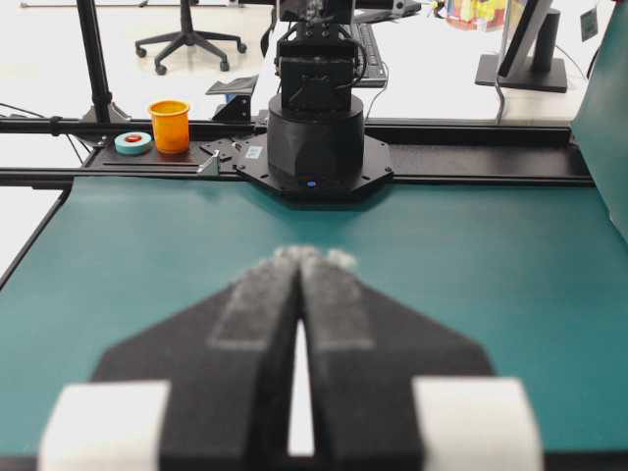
At what distance from the camera does the spot at pixel (548, 25) appear?
Options: 1380 mm | 294 mm | 637 mm
1380 mm
the depth at the spot at pixel (454, 285)?
Options: 432 mm | 981 mm | 1477 mm | 651 mm
651 mm
Could you figure out which of the spot at pixel (437, 115) and the spot at pixel (566, 315) is farther away?
Options: the spot at pixel (566, 315) | the spot at pixel (437, 115)
the spot at pixel (437, 115)
How far is the spot at pixel (245, 259) from where the picture was taken?
Options: 381 mm | 681 mm
681 mm
distance camera the spot at pixel (267, 241)
Options: 348 mm | 1463 mm | 713 mm
713 mm
Please tell me the depth of the spot at pixel (505, 275) as seen from the camera.
Options: 308 mm | 142 mm | 671 mm | 65 mm
671 mm
